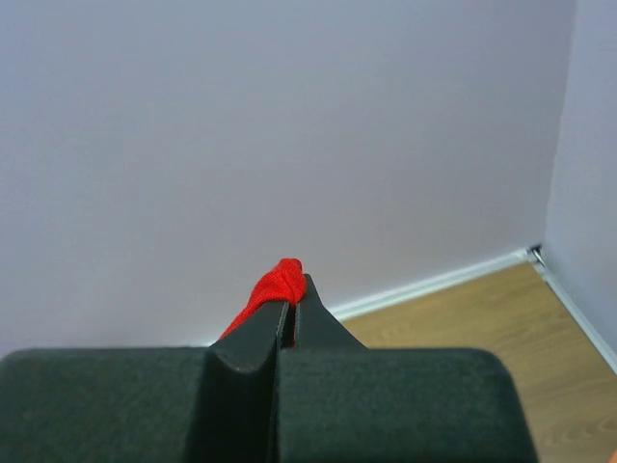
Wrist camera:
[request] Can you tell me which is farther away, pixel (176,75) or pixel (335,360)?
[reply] Pixel (176,75)
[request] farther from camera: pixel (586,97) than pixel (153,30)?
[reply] Yes
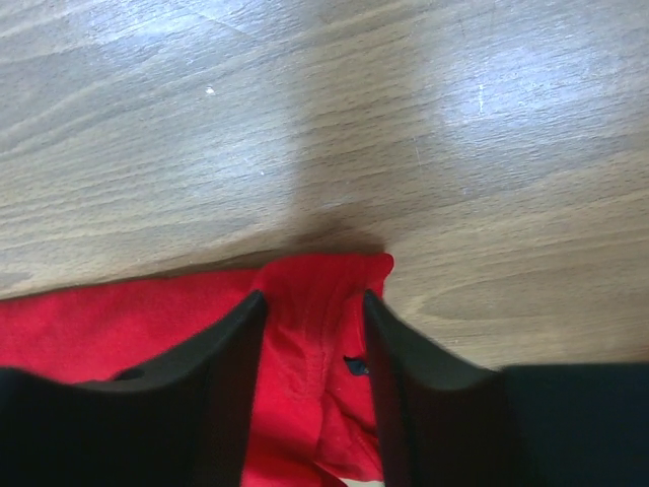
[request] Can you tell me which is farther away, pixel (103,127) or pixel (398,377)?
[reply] Pixel (103,127)
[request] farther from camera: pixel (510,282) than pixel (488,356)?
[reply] No
